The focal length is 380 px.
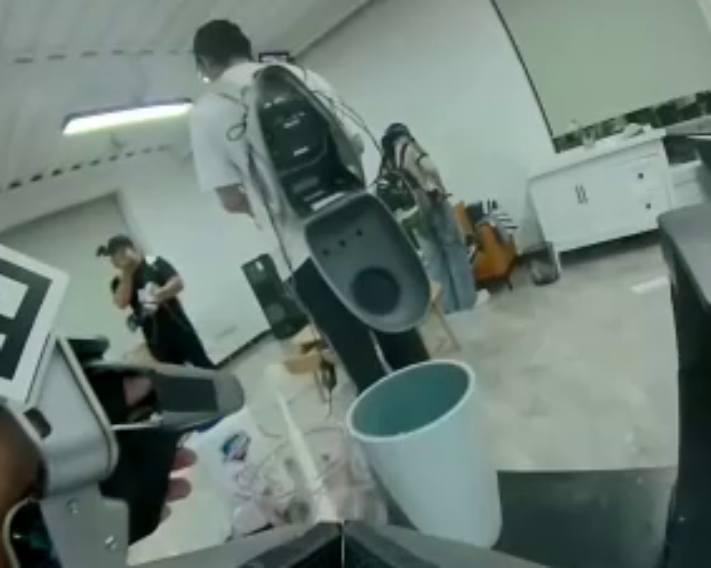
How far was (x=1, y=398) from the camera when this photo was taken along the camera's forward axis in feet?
0.316

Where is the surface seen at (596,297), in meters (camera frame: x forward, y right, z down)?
(2.086, 1.450, 0.048)

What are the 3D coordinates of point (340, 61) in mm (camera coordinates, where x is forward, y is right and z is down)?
(3498, -134, -2162)

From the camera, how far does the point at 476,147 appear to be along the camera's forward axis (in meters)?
3.239

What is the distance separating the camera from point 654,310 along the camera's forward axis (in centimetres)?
166.6

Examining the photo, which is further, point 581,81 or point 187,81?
point 187,81

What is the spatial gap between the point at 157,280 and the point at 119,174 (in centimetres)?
257.9

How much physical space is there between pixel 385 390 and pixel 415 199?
2469 mm

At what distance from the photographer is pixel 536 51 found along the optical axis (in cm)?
278.1

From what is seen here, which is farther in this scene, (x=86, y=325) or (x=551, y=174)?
(x=86, y=325)

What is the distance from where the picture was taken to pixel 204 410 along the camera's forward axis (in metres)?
0.187

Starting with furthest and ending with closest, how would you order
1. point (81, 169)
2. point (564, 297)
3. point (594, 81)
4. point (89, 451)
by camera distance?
1. point (81, 169)
2. point (594, 81)
3. point (564, 297)
4. point (89, 451)

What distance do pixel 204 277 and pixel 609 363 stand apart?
14.800 feet

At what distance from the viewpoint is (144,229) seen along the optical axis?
427.0 centimetres

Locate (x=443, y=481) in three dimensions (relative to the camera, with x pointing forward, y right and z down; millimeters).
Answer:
(186, 49, 106)

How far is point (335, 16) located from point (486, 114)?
5.238ft

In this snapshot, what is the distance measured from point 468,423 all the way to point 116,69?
3.440 metres

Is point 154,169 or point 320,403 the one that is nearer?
point 320,403

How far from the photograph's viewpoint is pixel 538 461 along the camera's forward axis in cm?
115.8

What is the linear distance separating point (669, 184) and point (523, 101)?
1.335 metres

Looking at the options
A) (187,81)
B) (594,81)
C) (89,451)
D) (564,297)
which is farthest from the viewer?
(187,81)

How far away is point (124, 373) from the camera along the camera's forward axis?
16.0cm

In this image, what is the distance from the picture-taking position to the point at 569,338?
1.822m
